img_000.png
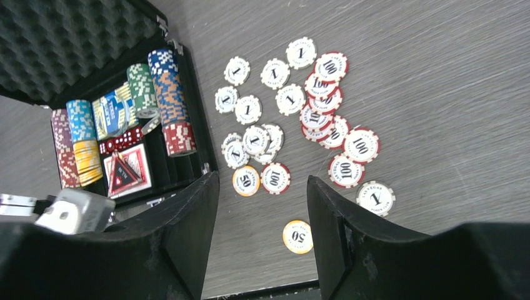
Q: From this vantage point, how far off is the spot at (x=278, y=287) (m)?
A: 0.339 metres
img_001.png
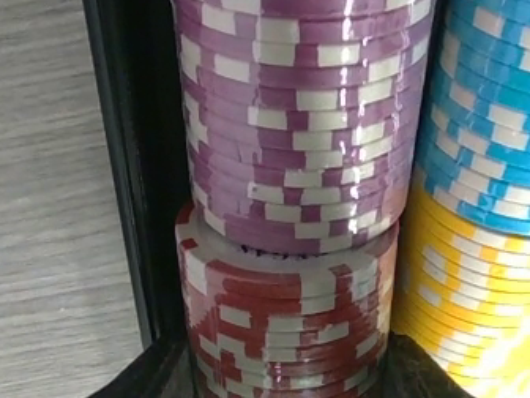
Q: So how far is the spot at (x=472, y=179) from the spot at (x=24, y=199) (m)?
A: 0.101 metres
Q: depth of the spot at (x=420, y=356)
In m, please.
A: 0.116 metres
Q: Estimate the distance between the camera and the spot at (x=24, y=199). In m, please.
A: 0.160 metres
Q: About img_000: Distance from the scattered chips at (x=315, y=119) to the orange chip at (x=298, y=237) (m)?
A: 0.144 metres
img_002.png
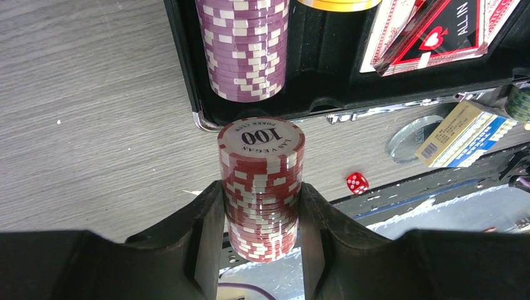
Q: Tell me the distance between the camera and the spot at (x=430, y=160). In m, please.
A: 0.258 metres
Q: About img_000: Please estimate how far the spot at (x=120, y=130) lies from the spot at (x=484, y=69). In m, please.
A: 0.457 metres
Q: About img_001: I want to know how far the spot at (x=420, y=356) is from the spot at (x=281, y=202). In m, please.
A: 0.038 metres
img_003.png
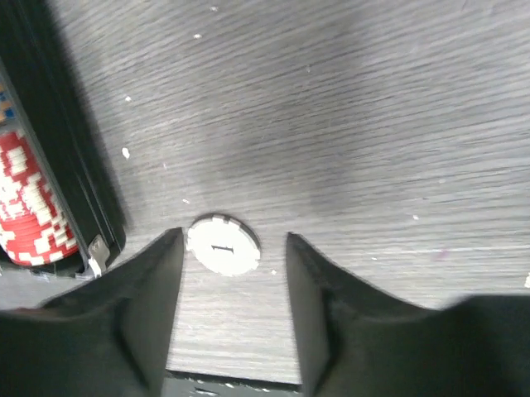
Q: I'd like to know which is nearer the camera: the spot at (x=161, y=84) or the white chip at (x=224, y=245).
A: the spot at (x=161, y=84)
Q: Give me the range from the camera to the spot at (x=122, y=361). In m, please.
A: 0.071 metres
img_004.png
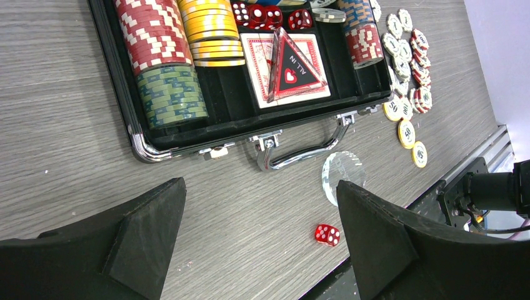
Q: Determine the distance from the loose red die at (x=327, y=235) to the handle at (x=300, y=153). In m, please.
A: 0.087 metres
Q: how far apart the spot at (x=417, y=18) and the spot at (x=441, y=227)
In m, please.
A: 0.514 metres
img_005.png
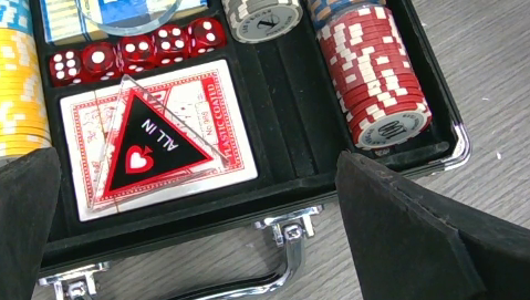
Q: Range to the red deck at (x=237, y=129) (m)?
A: 0.245 metres
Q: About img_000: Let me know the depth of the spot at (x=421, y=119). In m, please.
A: 0.280 metres
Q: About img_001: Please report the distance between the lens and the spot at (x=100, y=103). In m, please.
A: 0.147 metres
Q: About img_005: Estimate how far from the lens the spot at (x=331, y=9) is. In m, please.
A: 0.246 metres
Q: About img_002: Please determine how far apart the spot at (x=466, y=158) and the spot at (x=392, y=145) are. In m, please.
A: 0.080 metres
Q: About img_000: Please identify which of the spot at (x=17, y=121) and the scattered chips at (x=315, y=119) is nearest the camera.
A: the scattered chips at (x=315, y=119)
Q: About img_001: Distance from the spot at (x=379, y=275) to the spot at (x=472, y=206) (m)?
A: 0.022 metres
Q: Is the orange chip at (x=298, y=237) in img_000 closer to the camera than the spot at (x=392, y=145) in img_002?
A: no
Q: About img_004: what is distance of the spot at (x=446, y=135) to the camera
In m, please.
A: 0.475 metres
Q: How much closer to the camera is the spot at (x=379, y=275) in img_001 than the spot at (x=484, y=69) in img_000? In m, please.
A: 0.146 metres
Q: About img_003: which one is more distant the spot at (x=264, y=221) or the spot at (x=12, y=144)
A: the spot at (x=264, y=221)
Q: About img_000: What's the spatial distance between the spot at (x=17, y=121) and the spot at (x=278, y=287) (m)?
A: 0.642 metres
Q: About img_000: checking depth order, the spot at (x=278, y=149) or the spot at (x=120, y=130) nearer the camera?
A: the spot at (x=278, y=149)
